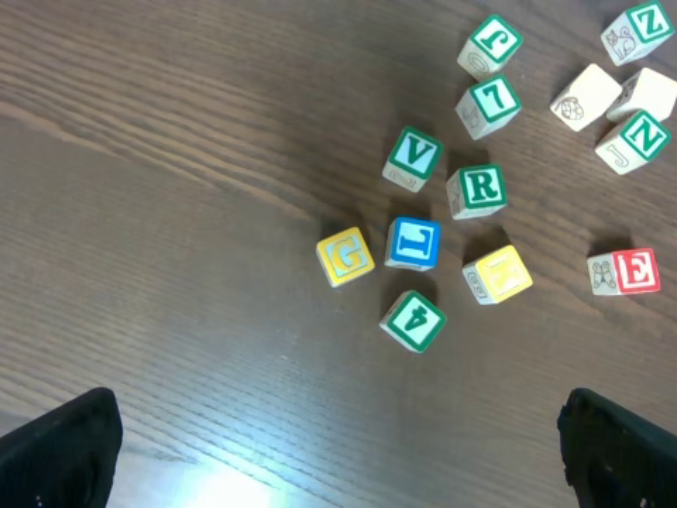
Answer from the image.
Estimate the depth separation of the spot at (611, 75) relative to the plain yellow cube @ (499, 275).
Answer: The camera's distance to the spot at (611, 75) is greater than its distance to the plain yellow cube @ (499, 275) by 6.0 centimeters.
Estimate the depth separation of the spot at (447, 103) relative to the spot at (136, 435).
Answer: The camera's distance to the spot at (447, 103) is greater than its distance to the spot at (136, 435) by 4.7 centimeters.
The spot at (474, 411) is how far from the camera?
Answer: The z-distance from the camera to the spot at (474, 411) is 32.3 centimeters.
